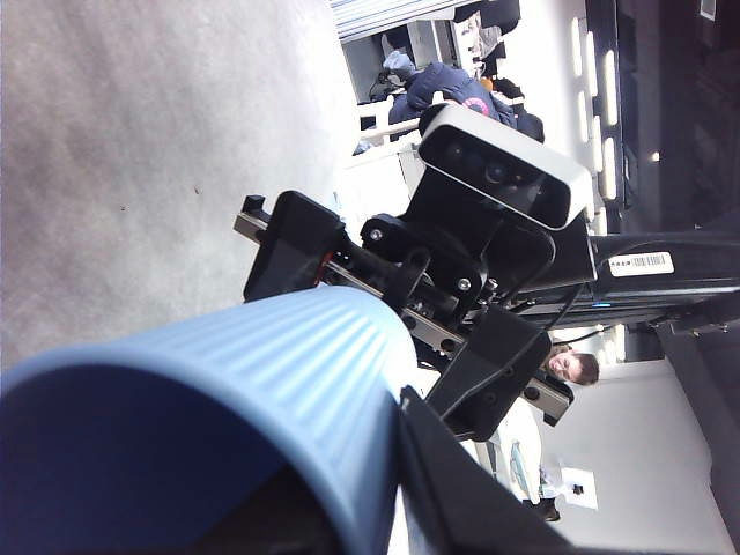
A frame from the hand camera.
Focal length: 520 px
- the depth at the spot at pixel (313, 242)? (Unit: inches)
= 9.1
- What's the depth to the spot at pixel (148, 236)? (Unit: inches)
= 12.9
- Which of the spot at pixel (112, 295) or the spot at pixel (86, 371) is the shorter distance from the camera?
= spot at pixel (86, 371)
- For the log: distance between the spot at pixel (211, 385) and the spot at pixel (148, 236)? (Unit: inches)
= 11.1
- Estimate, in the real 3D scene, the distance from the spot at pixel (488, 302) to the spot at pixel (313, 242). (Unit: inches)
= 3.5
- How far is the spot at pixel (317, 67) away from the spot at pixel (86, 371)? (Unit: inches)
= 26.0
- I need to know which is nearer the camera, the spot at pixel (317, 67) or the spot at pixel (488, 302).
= spot at pixel (488, 302)
